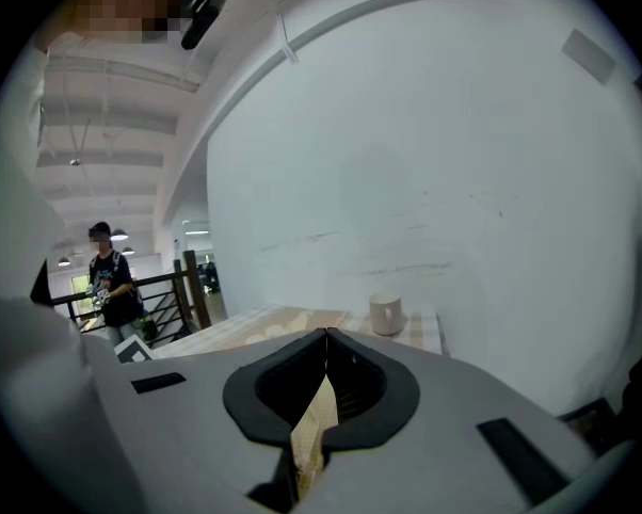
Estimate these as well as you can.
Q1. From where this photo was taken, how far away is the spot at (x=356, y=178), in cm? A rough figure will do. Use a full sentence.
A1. Seen from the camera, the spot at (x=356, y=178) lies at a depth of 47 cm.

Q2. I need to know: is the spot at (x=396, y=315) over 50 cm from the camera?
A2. nope

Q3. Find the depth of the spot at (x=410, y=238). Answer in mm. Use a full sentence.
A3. The camera is separated from the spot at (x=410, y=238) by 420 mm.

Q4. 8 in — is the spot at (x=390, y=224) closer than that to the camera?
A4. nope

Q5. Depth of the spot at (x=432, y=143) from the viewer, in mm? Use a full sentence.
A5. The distance between the lens and the spot at (x=432, y=143) is 335 mm.

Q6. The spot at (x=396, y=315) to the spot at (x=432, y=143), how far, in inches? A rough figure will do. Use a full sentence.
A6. Taking depth into account, the spot at (x=396, y=315) and the spot at (x=432, y=143) are 19 in apart.

